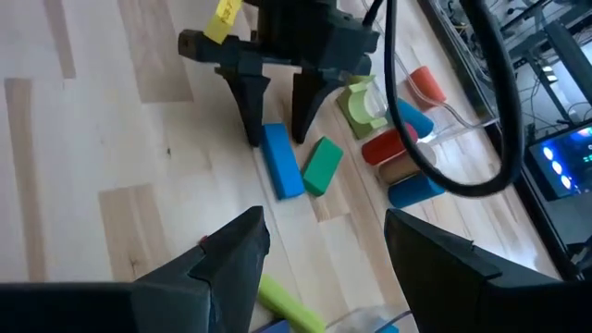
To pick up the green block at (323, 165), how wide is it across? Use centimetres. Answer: approximately 3.2 centimeters
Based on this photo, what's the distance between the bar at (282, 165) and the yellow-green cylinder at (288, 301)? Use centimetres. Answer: approximately 12.1 centimeters
